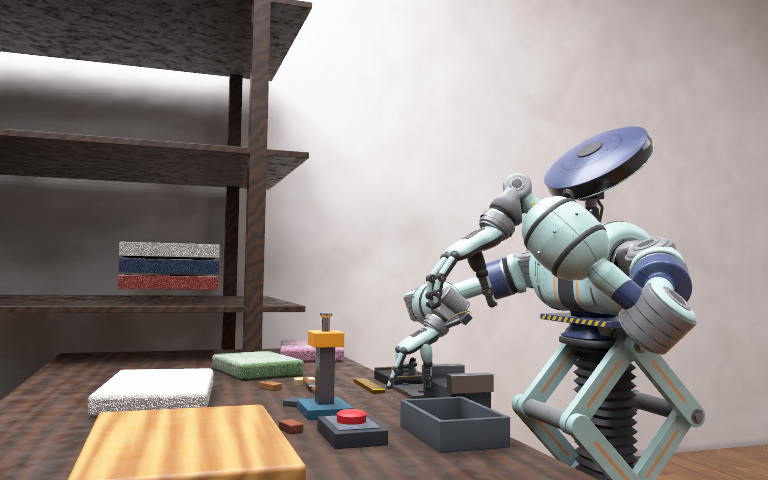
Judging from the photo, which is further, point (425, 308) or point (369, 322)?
point (369, 322)

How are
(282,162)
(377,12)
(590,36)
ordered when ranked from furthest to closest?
(590,36) → (377,12) → (282,162)

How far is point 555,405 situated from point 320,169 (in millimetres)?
1935

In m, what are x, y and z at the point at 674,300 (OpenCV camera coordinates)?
(0.455, 0.095, 1.005)

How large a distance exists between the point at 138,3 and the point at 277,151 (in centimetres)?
74.5

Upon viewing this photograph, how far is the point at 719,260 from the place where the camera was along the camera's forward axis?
4205 mm

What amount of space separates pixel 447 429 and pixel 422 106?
268.0 cm

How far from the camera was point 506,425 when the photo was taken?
45.69 inches

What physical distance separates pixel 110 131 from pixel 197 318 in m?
0.985

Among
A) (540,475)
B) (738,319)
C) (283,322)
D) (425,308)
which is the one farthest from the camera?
(738,319)

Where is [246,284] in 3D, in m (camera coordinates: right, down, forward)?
(-0.474, 0.153, 2.213)

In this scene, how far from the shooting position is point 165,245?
235.1 centimetres

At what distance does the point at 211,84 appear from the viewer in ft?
10.541

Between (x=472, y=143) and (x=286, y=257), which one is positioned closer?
(x=286, y=257)

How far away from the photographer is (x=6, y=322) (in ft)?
9.444

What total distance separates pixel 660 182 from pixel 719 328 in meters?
1.039

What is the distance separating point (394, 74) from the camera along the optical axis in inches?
139.00

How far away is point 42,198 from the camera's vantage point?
294.7 cm

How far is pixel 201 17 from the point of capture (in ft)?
7.985

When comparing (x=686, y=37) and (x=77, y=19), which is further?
(x=686, y=37)

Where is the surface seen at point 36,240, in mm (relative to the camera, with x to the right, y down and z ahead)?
(-1588, 2, 2932)

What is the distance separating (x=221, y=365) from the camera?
6.355 feet

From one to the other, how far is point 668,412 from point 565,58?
2817mm
